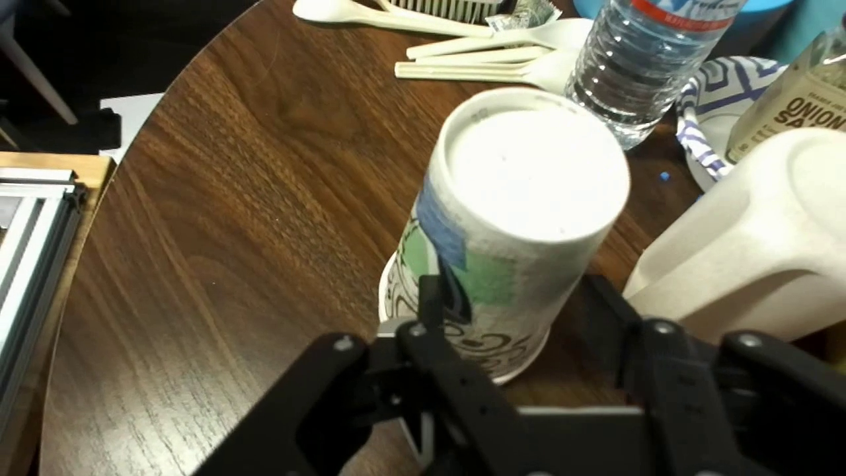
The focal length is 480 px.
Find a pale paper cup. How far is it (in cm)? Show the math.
Position in the image: (521, 200)
Opposite edges: (423, 182), (584, 269)
Apparent size = √((584 − 423)² + (269 − 182)²) = 183 px
True size ≈ 5.5 cm
Distance from the camera = focal length × true size ÷ apparent size = 480 × 5.5 ÷ 183 = 14.4 cm
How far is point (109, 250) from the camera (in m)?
0.24
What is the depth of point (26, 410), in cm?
41.0
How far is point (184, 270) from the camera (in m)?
0.24
